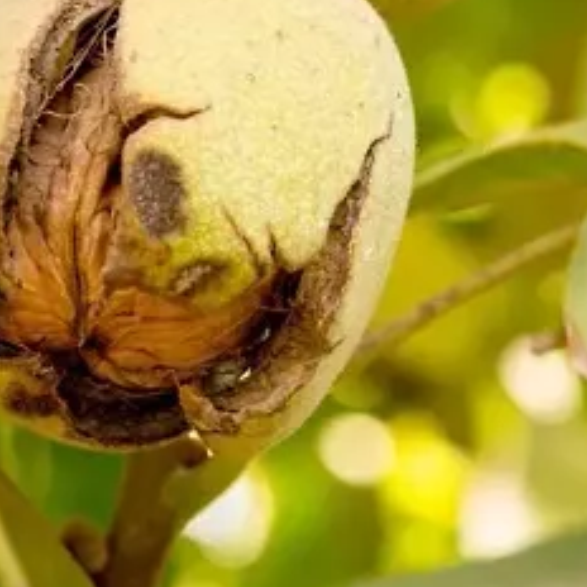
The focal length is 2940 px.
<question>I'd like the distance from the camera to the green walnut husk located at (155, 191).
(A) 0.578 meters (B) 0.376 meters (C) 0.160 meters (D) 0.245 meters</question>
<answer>D</answer>
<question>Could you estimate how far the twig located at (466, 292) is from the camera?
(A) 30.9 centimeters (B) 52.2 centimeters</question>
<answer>A</answer>
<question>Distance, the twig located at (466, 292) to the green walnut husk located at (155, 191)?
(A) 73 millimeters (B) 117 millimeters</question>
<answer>A</answer>
